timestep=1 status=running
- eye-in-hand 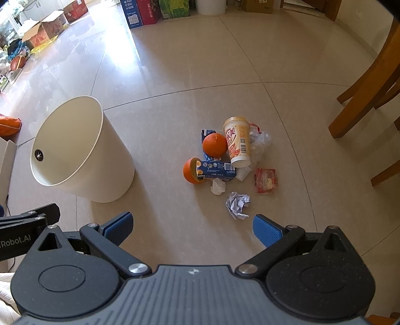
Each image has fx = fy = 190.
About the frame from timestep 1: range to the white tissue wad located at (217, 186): 510 mm
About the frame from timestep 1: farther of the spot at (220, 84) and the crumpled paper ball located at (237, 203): The spot at (220, 84)
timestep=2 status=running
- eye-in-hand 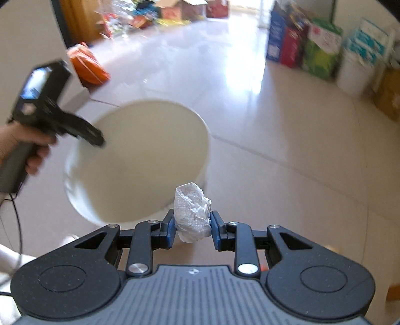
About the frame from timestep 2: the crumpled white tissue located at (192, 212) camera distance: 115 mm
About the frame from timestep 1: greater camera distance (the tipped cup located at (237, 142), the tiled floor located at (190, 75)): The tiled floor
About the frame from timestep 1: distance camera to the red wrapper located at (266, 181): 513 mm
